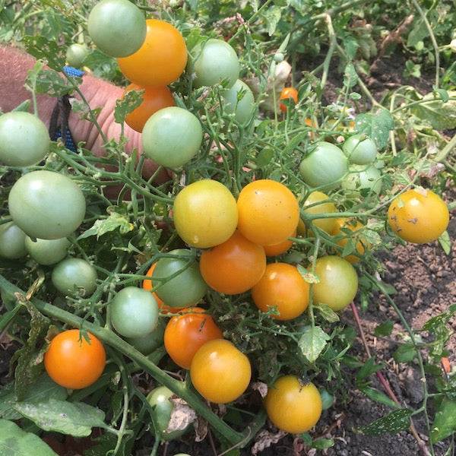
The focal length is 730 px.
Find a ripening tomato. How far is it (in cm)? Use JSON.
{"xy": [205, 213], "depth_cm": 29.7}
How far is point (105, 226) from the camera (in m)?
0.326
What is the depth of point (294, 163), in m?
0.377
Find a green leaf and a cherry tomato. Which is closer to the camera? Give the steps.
Green leaf: pixel (63, 416), depth ≈ 36.4 cm
Cherry tomato: pixel (46, 204), depth ≈ 28.7 cm
Compare the depths: 28.7 < 36.4
Closer: cherry tomato
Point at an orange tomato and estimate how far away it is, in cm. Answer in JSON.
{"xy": [156, 56], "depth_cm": 30.0}
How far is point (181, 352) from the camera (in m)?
0.376
